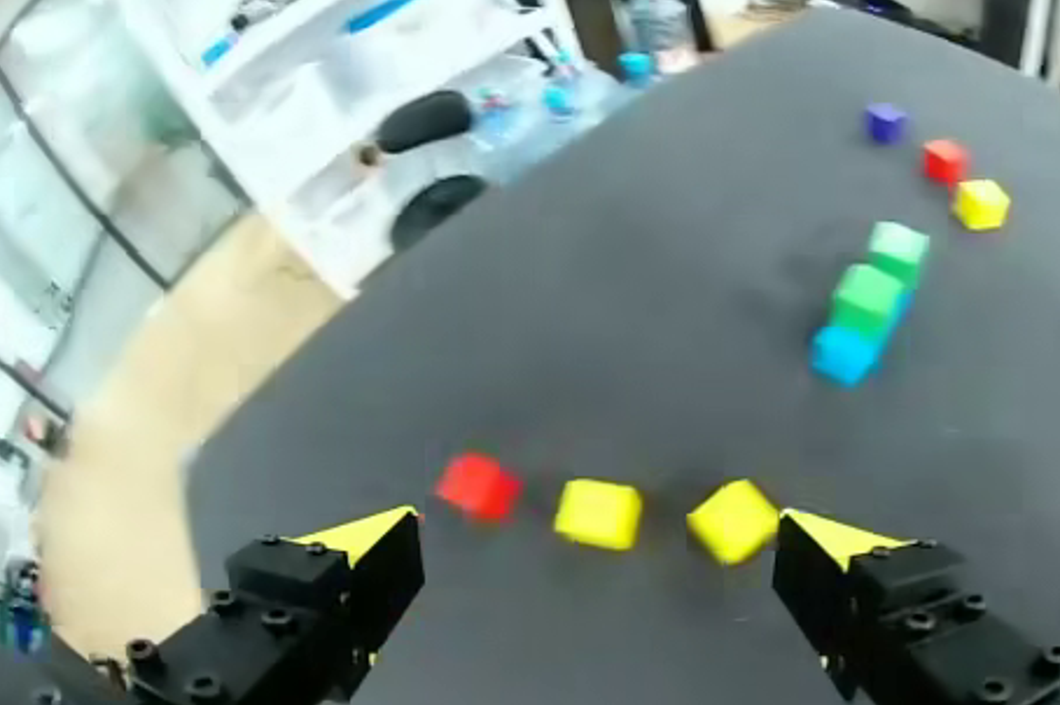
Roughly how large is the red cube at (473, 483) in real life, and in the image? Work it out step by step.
Real size ≈ 4.9 cm
Endpoints: (447, 464), (512, 511)
Size in the image = √((512 − 447)² + (511 − 464)²) = 80 px
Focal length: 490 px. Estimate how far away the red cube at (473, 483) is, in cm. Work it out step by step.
Depth = focal length × real size / size in the image = 490 × 4.9 / 80 = 30.0 cm
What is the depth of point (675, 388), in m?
0.314
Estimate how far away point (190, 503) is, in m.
0.356
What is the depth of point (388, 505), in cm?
31.3
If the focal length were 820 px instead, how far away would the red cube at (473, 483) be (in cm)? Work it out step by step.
Depth = focal length × real size / size in the image = 820 × 4.9 / 80 = 50.2 cm
